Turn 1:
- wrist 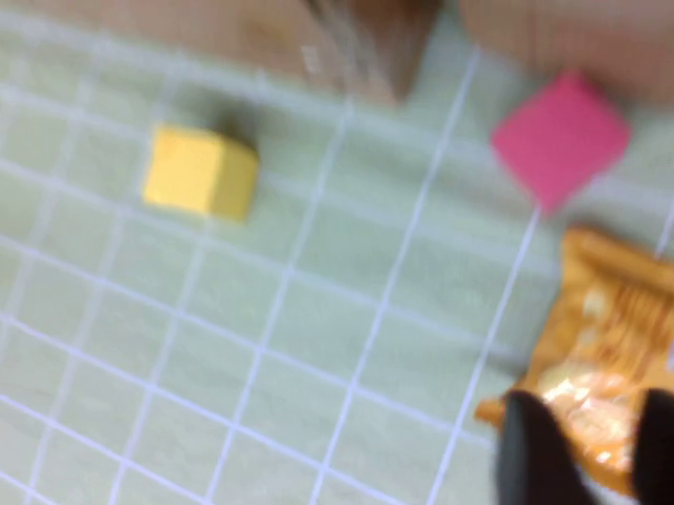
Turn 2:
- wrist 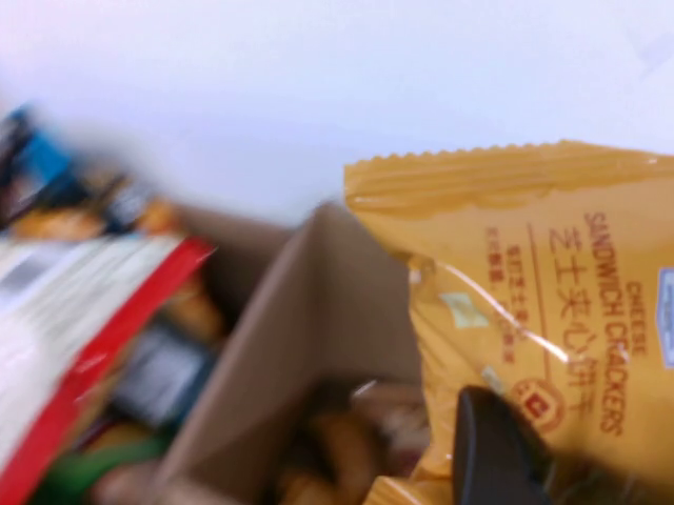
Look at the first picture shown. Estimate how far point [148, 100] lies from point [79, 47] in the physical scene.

5.4 cm

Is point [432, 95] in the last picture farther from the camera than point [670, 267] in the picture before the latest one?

yes

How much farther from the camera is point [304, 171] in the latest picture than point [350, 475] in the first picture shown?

9.5 cm

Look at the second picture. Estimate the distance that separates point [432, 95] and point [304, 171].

9.9 cm

